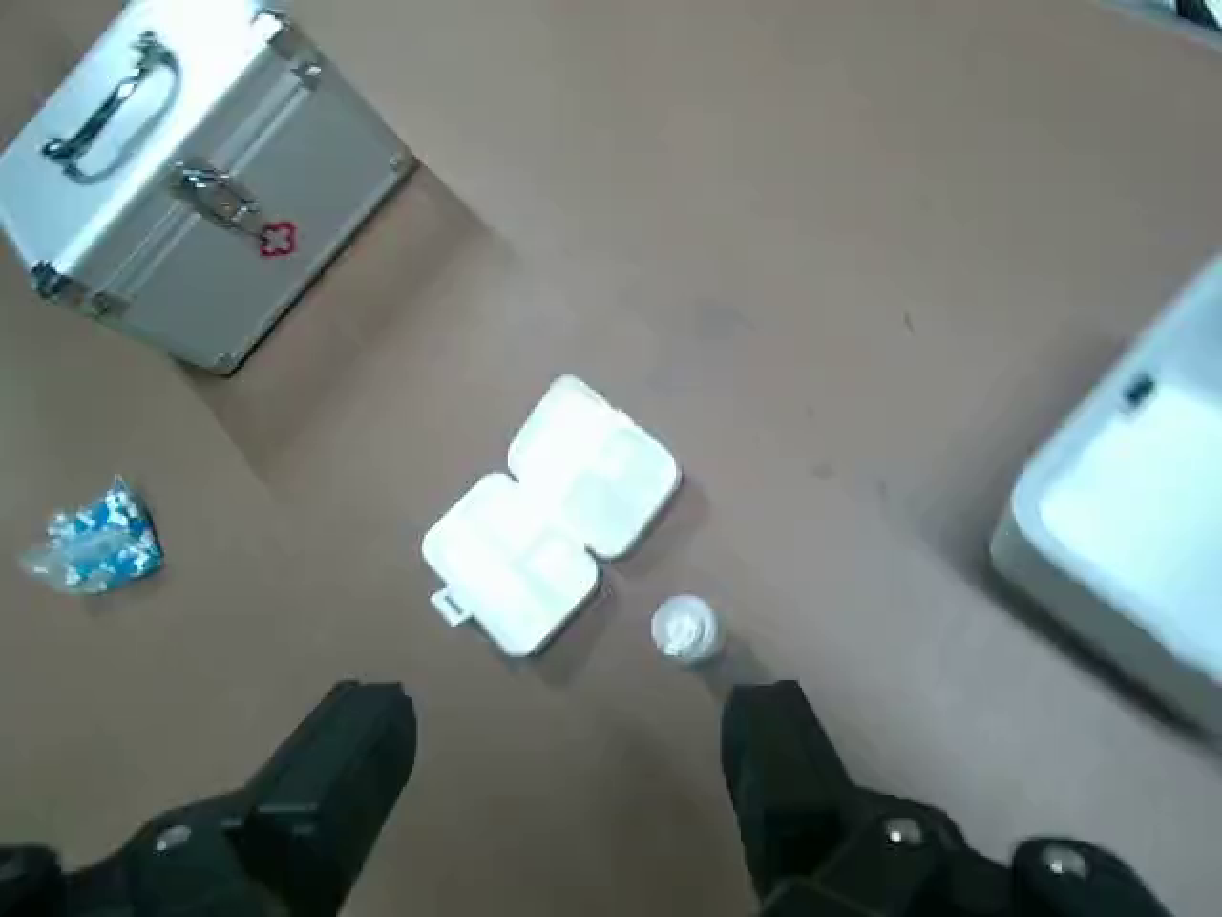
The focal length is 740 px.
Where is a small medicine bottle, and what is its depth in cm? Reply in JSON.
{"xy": [686, 625], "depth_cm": 38.4}
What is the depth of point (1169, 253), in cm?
39.8
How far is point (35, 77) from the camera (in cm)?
88.0
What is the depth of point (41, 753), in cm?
58.1
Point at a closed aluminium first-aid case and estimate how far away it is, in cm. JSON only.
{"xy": [189, 182], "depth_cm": 49.2}
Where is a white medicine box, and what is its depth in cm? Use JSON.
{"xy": [550, 518], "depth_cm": 46.8}
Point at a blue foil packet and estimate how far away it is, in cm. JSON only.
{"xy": [94, 541], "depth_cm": 57.8}
